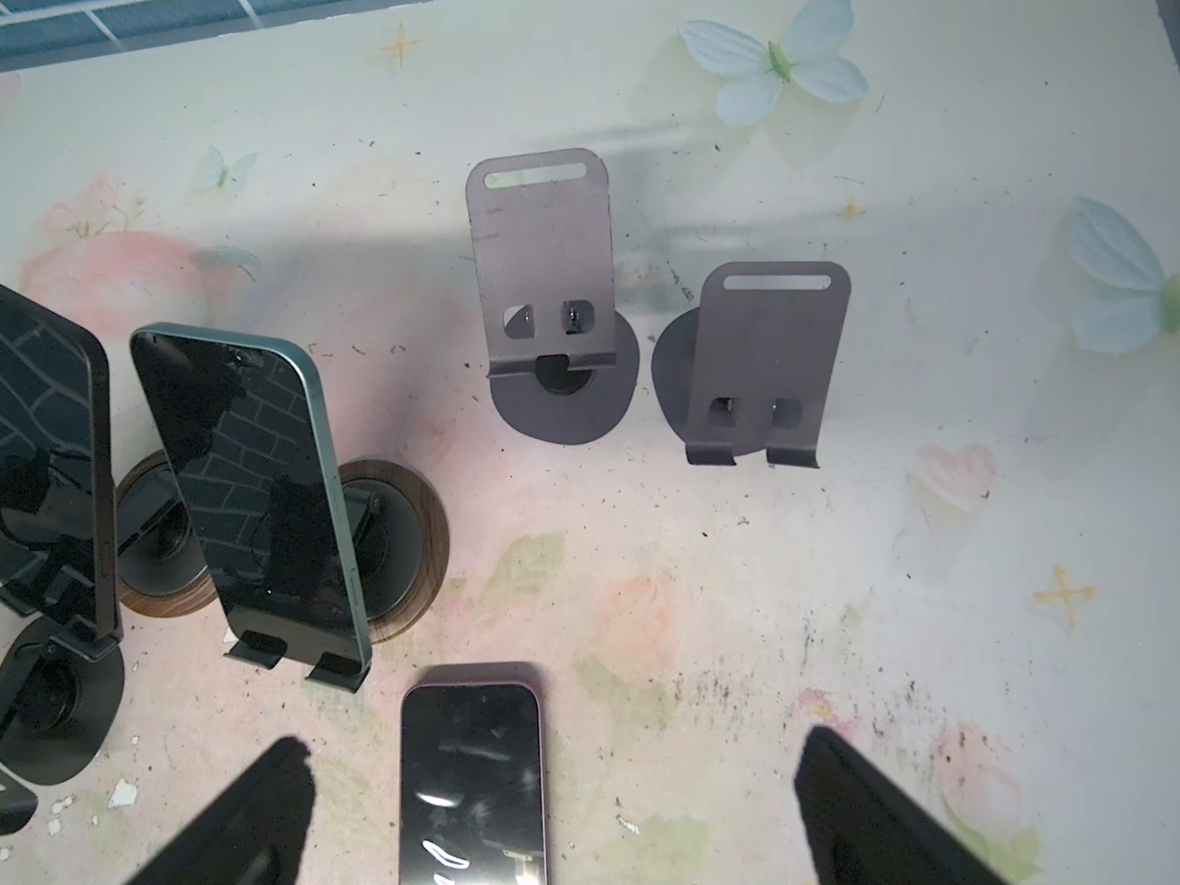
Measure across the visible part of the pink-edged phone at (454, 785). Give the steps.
Physical span ≈ 7.1 cm
Opposite edges: (400, 785), (544, 785)
Span in the image = 544 - 400 = 144 px
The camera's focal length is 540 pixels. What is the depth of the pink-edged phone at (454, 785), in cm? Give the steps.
Depth = focal length × physical span / span in the image = 540 × 7.1 / 144 = 26.6 cm
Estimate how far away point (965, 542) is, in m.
0.27
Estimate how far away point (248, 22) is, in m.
0.42
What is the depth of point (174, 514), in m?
0.31
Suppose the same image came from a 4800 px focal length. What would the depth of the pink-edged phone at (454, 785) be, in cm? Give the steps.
Depth = focal length × physical span / span in the image = 4800 × 7.1 / 144 = 236.7 cm
